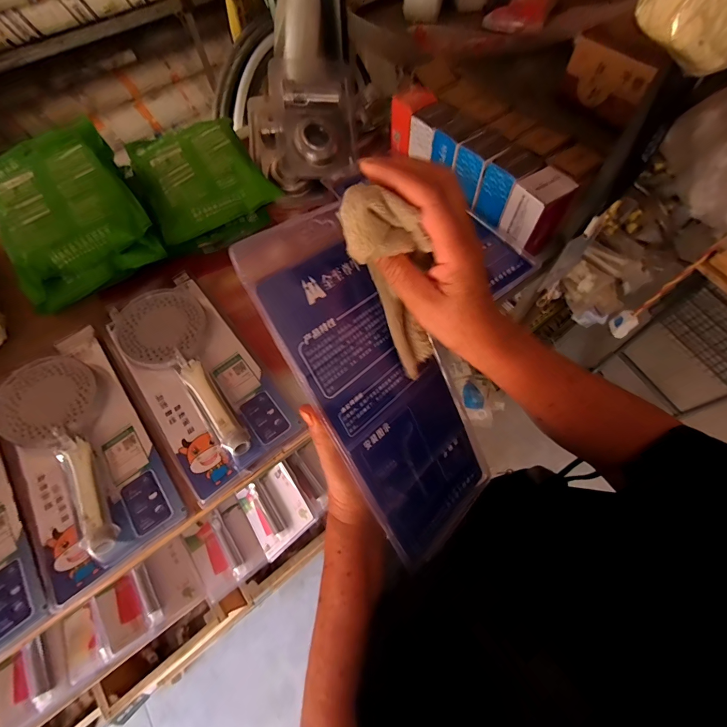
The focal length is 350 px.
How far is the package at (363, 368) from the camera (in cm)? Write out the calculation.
Edges: (278, 224), (452, 529)
Real size ≈ 30.7 cm
Size in the image = √((452 - 278)² + (529 - 224)²) = 351 px
Depth = focal length × real size / size in the image = 350 × 30.7 / 351 = 30.6 cm
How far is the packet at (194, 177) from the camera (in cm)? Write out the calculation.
Edges: (125, 147), (282, 194)
Real size ≈ 26.2 cm
Size in the image = √((282 - 125)² + (194 - 147)²) = 164 px
Depth = focal length × real size / size in the image = 350 × 26.2 / 164 = 55.9 cm
